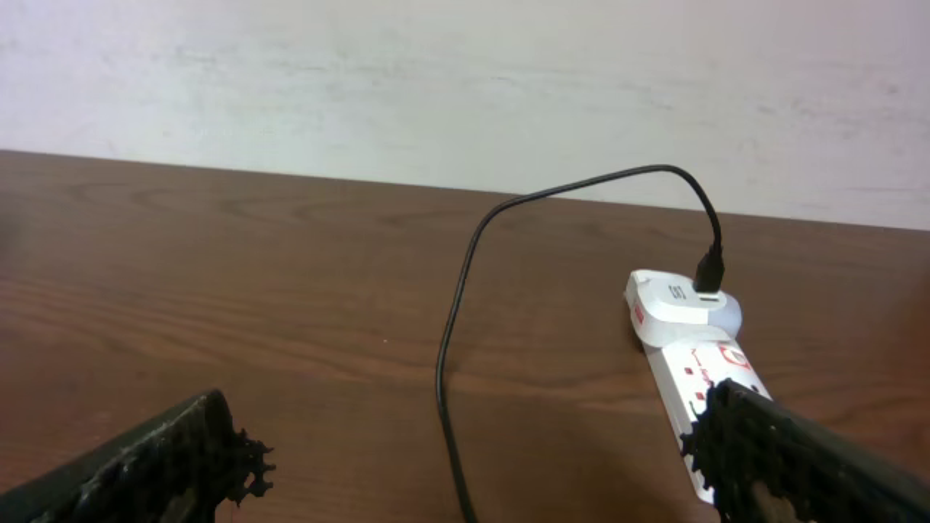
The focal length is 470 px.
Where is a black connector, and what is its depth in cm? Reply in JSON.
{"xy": [708, 278], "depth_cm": 33.3}
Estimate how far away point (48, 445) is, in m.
0.271
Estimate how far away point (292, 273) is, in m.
0.433
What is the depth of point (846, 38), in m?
0.493
